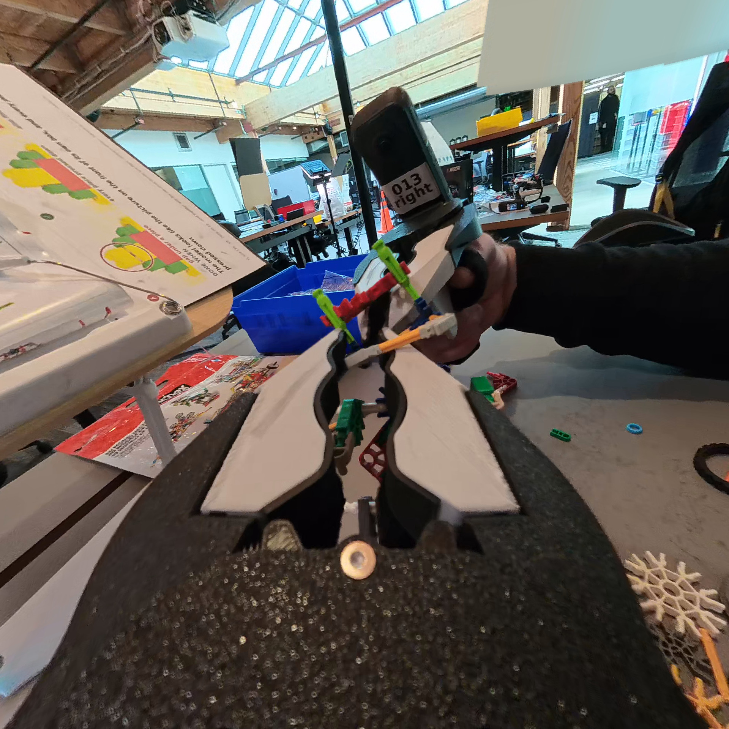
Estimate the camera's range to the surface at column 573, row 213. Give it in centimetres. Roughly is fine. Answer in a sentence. The z-distance from the camera to the surface at column 573, row 213 is 353 centimetres.
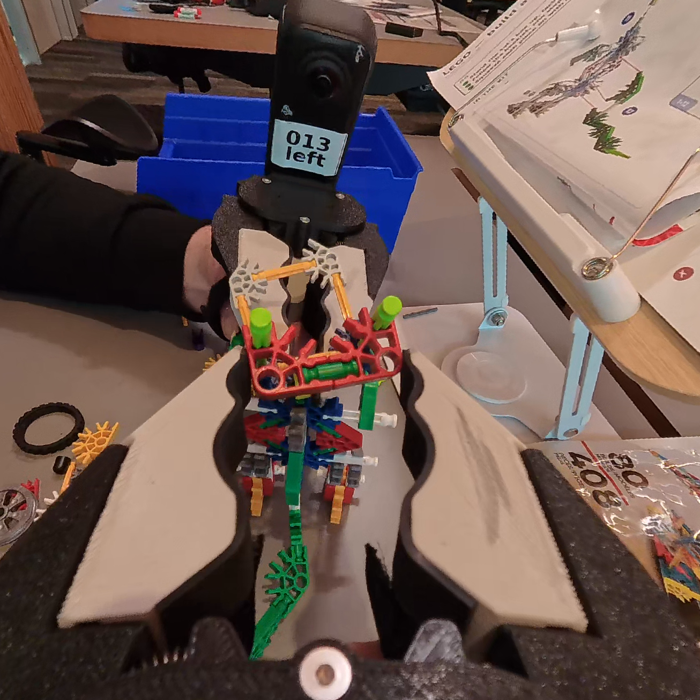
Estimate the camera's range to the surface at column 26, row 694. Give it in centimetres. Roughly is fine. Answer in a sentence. The z-distance from the camera to the surface at column 26, row 694 is 5 centimetres.
